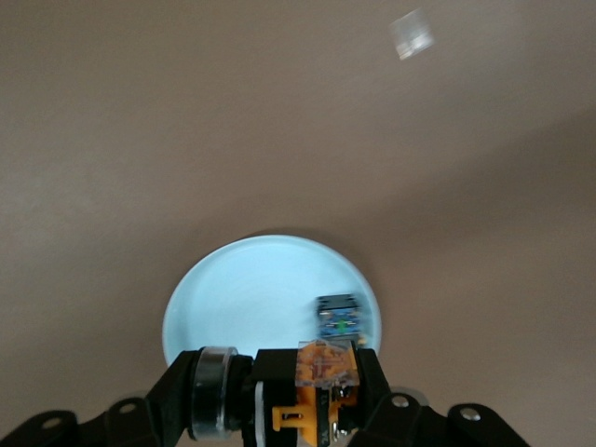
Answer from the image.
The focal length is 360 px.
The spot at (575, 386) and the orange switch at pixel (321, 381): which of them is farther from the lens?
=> The spot at (575, 386), by depth.
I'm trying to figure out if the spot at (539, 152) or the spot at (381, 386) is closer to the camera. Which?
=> It looks like the spot at (381, 386) is nearer.
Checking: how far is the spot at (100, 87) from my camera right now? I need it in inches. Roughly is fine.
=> It's roughly 11 in from the lens.
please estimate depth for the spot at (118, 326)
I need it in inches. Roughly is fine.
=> Maybe 12 in.
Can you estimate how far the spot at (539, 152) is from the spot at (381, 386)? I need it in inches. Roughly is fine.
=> Somewhere around 11 in.
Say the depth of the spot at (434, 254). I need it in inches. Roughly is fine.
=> Roughly 13 in.
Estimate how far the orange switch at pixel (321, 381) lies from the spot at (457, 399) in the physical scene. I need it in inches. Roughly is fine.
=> Somewhere around 12 in.
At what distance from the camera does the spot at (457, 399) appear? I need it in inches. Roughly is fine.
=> Roughly 14 in from the viewpoint.
